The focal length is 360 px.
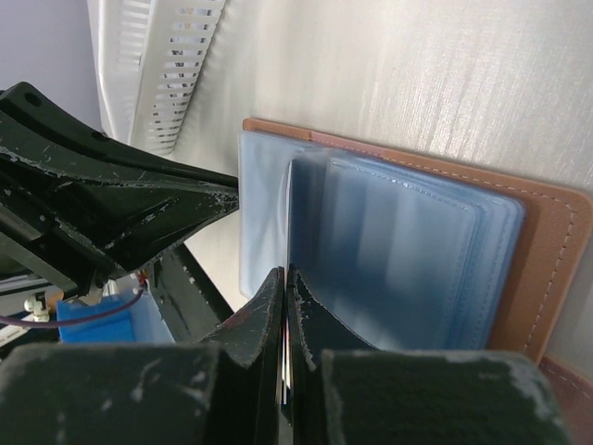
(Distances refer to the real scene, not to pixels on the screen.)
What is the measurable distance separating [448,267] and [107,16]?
29.8 cm

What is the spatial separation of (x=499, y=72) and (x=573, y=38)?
0.015 metres

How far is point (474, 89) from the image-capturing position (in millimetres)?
93

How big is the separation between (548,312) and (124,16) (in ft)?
1.047

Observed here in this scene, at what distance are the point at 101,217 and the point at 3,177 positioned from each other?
0.154 ft

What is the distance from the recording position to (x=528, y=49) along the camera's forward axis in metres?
0.082

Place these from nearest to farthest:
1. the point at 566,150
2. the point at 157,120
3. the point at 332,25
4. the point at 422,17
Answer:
the point at 566,150
the point at 422,17
the point at 332,25
the point at 157,120

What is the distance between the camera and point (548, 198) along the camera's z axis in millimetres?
82

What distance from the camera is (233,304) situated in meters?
0.260

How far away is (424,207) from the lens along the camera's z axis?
0.106 m

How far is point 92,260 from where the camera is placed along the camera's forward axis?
0.195 meters

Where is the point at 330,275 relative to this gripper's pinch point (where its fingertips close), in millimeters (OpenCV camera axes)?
(18, 1, 1)

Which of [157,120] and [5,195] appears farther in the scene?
[157,120]

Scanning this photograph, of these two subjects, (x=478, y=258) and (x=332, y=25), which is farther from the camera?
(x=332, y=25)

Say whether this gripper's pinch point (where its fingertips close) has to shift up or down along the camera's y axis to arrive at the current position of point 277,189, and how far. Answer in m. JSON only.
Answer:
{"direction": "up", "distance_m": 0.037}

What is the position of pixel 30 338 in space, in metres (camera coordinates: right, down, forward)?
(-0.896, 0.381, 1.207)

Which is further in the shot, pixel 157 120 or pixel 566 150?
pixel 157 120

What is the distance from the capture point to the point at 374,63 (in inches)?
4.69

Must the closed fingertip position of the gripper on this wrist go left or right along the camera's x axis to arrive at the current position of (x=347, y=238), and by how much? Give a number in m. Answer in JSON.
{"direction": "right", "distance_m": 0.023}

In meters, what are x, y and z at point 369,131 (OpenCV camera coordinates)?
(0.025, -0.033, 0.126)

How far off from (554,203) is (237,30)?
0.562ft

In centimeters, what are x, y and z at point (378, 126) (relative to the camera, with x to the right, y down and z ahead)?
(2.8, -3.3, 12.2)

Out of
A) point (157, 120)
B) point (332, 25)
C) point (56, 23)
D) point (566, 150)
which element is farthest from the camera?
point (56, 23)

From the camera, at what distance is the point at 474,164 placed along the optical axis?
0.097 m

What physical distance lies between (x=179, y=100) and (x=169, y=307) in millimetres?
247

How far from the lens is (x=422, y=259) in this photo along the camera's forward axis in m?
0.110

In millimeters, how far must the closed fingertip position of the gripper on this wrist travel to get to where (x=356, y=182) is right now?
48
